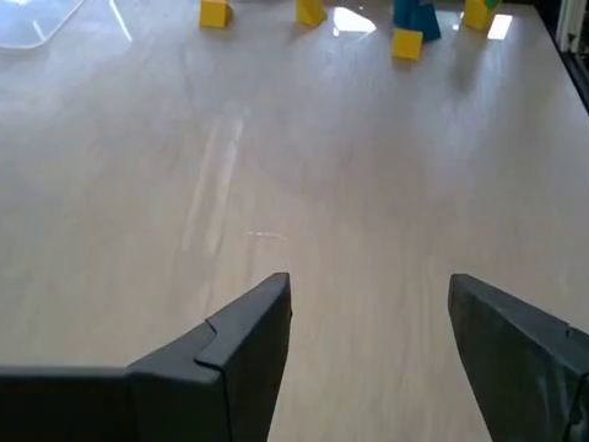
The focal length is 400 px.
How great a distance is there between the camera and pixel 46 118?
383mm

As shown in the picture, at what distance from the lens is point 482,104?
38.8 cm

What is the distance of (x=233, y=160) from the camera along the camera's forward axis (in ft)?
1.142

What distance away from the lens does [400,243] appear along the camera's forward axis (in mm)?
296

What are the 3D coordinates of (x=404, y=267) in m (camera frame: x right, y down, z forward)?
(0.080, 0.033, 0.284)

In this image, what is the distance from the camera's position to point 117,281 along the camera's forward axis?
283mm

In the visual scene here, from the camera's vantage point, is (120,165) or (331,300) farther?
(120,165)

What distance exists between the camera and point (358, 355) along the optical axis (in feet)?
0.814

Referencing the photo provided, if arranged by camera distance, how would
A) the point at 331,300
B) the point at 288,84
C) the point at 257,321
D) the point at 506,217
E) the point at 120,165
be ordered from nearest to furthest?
the point at 257,321 → the point at 331,300 → the point at 506,217 → the point at 120,165 → the point at 288,84

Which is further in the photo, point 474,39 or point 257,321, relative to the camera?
point 474,39

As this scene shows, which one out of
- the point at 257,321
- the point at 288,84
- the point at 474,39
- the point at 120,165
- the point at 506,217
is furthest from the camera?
the point at 474,39

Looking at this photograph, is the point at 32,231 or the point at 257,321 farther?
the point at 32,231

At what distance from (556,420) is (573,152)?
37.4 centimetres

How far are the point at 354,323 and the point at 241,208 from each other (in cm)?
12.7

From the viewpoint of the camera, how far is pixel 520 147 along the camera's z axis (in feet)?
1.158

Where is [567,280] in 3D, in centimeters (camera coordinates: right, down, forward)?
(20.0, 4.4, 27.5)

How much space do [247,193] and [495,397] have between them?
267mm

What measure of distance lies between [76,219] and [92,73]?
0.620 ft

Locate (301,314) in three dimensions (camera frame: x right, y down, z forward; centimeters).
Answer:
(0.5, 6.3, 26.5)

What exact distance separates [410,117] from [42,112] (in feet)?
1.143

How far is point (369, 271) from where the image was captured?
11.13 inches

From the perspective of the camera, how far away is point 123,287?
0.280 m

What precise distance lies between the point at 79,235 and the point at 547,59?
0.508 meters
